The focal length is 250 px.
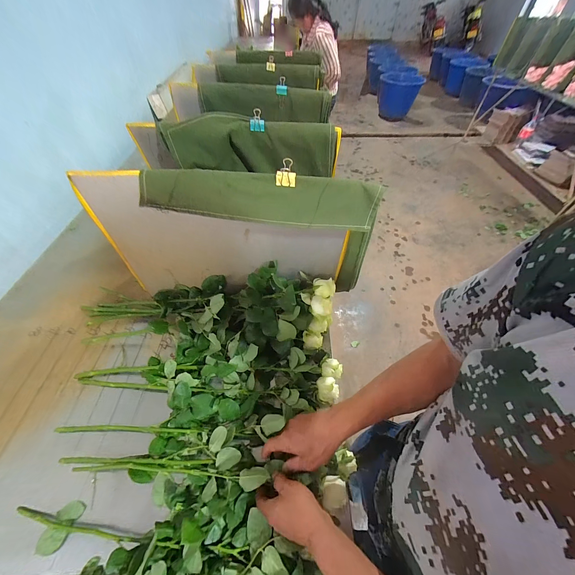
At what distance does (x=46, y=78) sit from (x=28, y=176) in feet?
1.935

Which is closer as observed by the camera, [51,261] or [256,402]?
[256,402]

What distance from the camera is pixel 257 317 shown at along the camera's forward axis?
0.570 meters

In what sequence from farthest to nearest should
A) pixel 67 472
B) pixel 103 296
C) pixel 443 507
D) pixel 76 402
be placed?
pixel 103 296 → pixel 76 402 → pixel 67 472 → pixel 443 507

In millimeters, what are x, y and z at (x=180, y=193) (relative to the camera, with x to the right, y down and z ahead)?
(-184, -160, 427)

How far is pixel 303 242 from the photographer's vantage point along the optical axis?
542 millimetres

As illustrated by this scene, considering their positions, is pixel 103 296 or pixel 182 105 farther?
pixel 182 105

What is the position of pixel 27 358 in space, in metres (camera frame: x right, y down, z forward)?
(-0.651, 0.177, 0.625)

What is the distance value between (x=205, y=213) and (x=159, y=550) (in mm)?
556

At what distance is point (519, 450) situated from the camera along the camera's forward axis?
0.189m

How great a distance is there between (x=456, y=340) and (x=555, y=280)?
16.7 centimetres

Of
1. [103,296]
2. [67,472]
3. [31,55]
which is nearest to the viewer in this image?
[67,472]

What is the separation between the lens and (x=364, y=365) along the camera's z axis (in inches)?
52.88

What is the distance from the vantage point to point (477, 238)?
1910 mm

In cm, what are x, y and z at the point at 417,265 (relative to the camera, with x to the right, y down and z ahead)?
(93.1, -15.5, 178.9)

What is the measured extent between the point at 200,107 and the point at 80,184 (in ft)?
1.882

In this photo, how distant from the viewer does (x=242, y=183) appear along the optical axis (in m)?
0.426

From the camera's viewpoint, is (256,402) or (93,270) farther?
(93,270)

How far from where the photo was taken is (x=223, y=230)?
526 mm

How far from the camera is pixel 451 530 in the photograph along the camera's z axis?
0.236m

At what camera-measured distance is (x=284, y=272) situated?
0.624 meters

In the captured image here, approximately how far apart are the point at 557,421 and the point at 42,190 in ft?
4.975

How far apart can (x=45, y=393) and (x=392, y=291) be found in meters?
1.680
